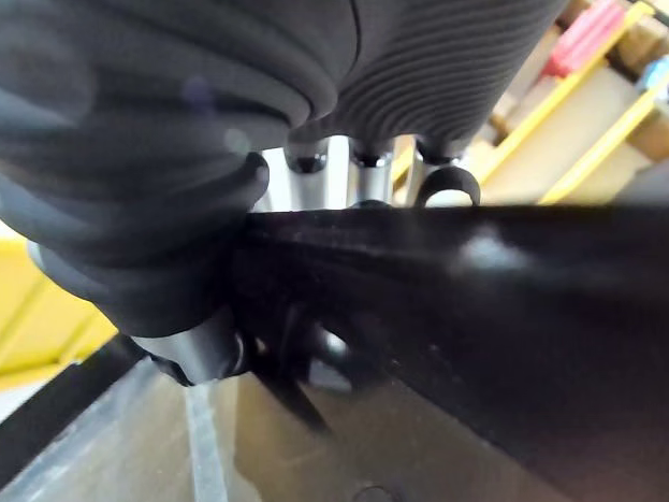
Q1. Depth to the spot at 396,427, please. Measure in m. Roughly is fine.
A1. 0.06 meters

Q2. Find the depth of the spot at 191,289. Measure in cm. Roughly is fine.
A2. 7 centimeters

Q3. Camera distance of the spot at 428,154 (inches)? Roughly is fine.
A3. 5 inches

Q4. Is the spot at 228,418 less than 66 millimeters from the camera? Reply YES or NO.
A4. NO

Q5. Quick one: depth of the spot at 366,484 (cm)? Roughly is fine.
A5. 7 centimeters

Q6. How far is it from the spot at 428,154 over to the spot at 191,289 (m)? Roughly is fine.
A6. 0.09 meters

